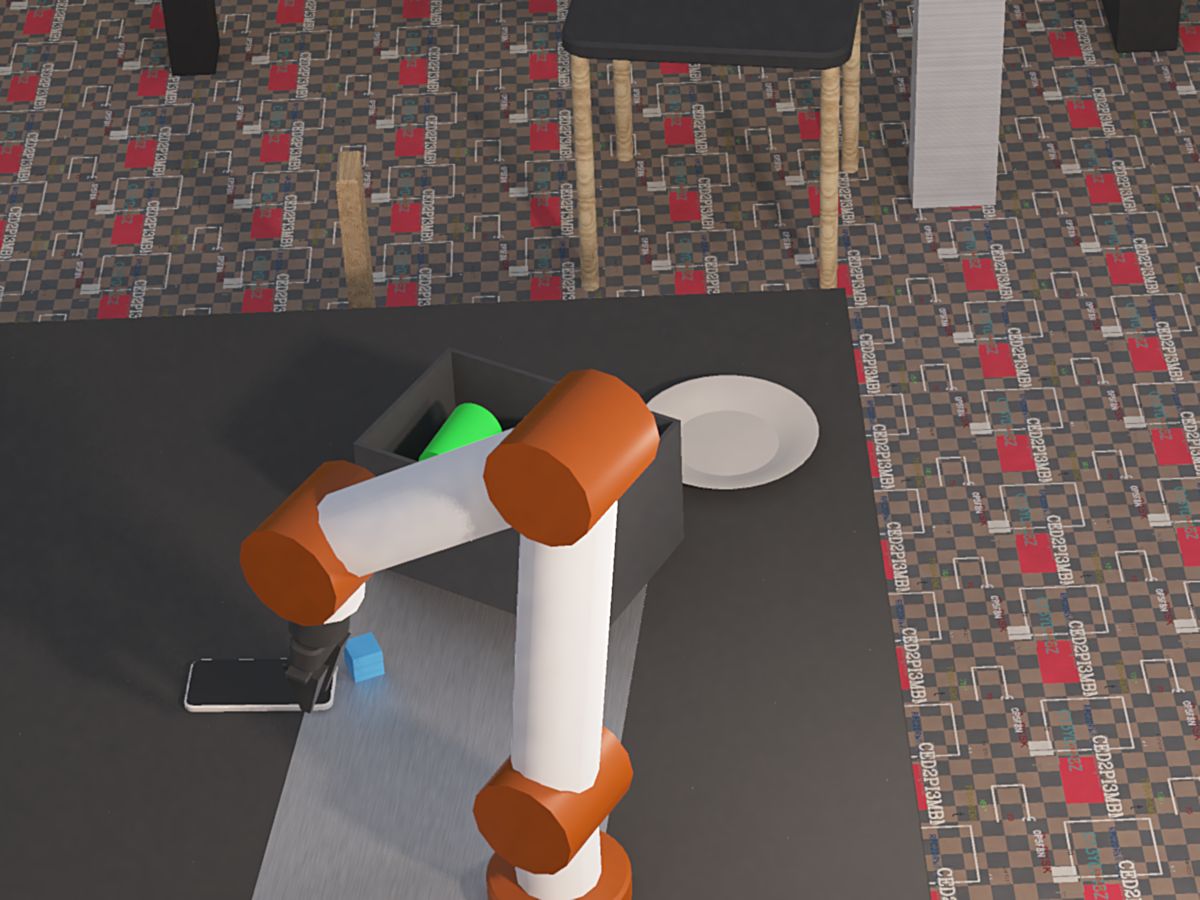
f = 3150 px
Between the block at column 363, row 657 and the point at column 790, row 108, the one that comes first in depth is the block at column 363, row 657.
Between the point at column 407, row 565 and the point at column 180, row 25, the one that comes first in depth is the point at column 407, row 565.
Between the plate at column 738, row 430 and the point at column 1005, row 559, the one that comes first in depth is the plate at column 738, row 430.
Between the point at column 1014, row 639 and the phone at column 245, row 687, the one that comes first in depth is the phone at column 245, row 687.
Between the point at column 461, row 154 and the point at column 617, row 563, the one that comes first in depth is the point at column 617, row 563.
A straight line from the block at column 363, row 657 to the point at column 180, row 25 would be 2.4 metres long.
